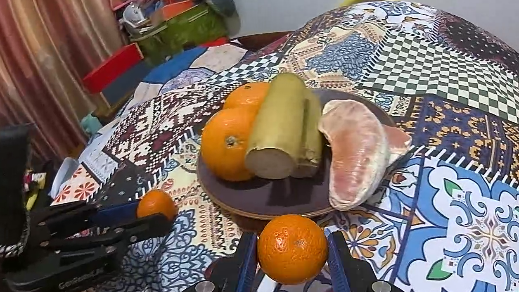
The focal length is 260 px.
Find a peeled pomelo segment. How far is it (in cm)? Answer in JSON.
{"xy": [357, 156], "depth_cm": 17.3}
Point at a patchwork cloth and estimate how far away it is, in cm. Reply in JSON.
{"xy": [483, 226], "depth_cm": 14.9}
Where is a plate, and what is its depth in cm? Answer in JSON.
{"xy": [256, 200], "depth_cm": 20.7}
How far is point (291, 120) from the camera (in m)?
0.177
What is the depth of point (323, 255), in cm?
11.6
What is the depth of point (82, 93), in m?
1.248
